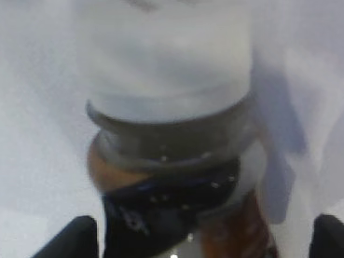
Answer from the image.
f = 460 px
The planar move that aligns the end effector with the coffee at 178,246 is 0.5 cm left and 2.1 cm up.
